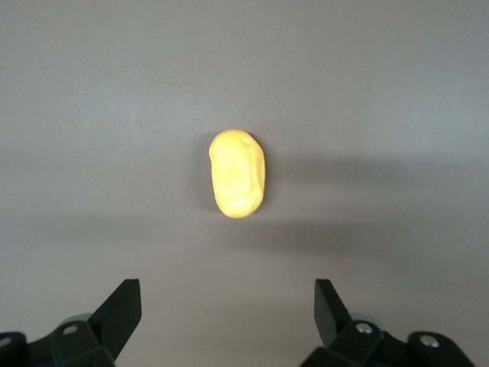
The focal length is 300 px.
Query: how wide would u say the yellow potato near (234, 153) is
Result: Approximately 2.1 in.
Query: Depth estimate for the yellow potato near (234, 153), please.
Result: Approximately 11.5 in.
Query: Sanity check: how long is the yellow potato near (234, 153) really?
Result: Approximately 3.5 in.
